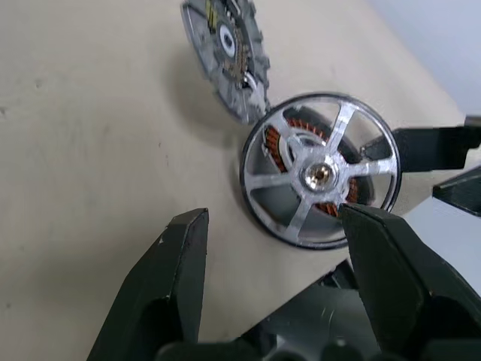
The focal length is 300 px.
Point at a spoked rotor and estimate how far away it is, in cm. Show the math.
Position in the image: (303, 168)
Endpoints: (256, 218), (382, 120)
Size in the image = √((382 - 256)² + (218 - 120)²) = 160 px
Real size ≈ 8.7 cm
Distance = focal length · real size / size in the image = 300 · 8.7 / 160 = 16.3 cm
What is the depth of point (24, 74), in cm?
13.6
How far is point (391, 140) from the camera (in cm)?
16.1
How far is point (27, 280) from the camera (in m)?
0.102
